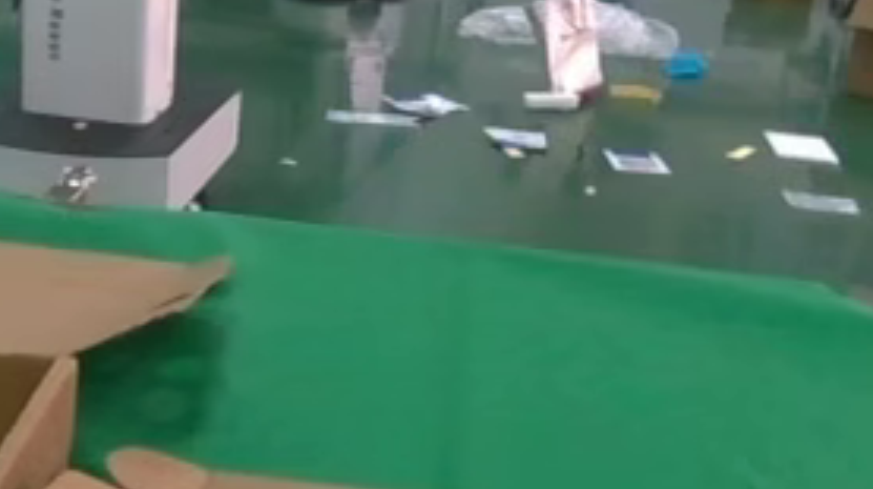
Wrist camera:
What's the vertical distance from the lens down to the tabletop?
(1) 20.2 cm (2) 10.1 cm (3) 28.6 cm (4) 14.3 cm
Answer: 3
